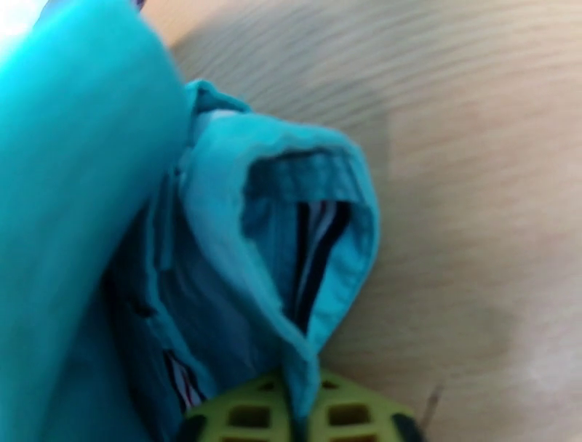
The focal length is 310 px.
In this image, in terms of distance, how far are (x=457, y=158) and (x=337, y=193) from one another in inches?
1.35

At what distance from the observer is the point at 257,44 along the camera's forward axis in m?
0.106

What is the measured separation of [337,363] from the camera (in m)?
0.092

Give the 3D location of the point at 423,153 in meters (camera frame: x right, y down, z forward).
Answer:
(0.034, -0.020, 0.077)

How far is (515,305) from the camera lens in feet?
0.208

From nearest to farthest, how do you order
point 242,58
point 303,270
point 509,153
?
point 509,153 → point 303,270 → point 242,58

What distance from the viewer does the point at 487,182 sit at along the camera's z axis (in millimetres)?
68

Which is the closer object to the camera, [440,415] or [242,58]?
[440,415]

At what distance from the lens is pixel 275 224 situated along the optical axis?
0.089 meters

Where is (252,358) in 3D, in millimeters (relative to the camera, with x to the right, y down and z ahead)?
(-15, 42, 92)

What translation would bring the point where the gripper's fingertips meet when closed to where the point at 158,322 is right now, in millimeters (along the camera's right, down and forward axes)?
(-51, -17, 4)

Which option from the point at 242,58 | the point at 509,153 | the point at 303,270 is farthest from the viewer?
the point at 242,58

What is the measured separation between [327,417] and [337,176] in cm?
6.1

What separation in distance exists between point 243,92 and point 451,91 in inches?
3.01

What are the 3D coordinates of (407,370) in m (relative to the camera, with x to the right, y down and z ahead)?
(0.032, 0.042, 0.079)

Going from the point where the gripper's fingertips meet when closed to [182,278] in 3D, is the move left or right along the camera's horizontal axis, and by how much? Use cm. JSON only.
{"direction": "left", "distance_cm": 4.0}

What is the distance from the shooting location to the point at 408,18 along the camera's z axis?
75mm

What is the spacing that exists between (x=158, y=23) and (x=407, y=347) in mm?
223

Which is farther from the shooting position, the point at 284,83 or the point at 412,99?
the point at 284,83

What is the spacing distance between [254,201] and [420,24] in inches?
3.05

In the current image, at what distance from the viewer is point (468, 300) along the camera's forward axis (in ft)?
0.233

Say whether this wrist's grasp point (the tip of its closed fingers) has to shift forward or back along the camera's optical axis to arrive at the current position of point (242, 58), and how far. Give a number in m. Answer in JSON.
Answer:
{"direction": "forward", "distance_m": 0.020}

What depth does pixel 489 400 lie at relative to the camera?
6.5 cm

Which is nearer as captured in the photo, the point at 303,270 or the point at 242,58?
the point at 303,270

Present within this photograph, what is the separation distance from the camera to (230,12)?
0.115 meters

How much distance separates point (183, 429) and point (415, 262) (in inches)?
2.86

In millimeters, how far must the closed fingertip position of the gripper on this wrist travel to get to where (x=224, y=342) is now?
29
